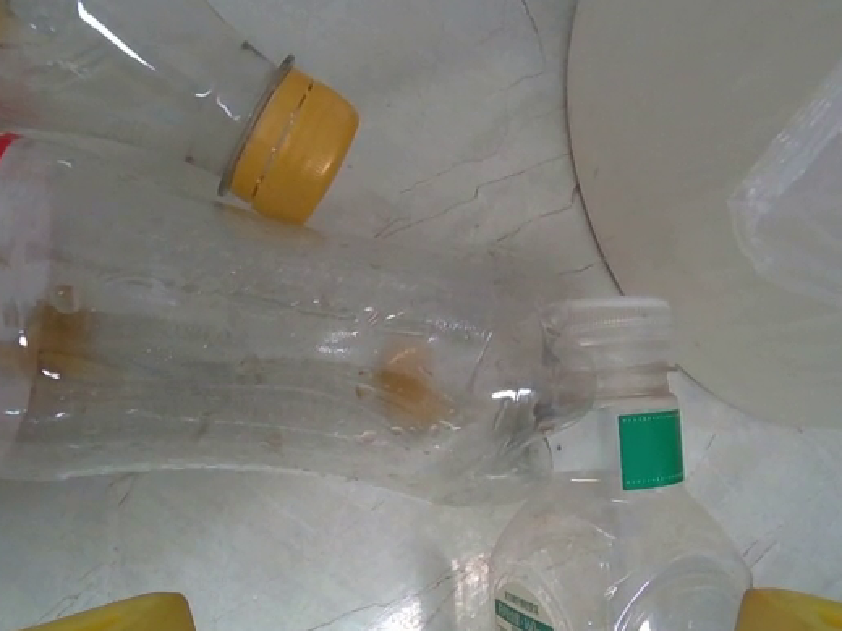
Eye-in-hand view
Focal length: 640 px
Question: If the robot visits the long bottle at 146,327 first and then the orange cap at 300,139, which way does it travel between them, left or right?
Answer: right

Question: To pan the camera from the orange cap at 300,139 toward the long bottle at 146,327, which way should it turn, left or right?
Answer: left

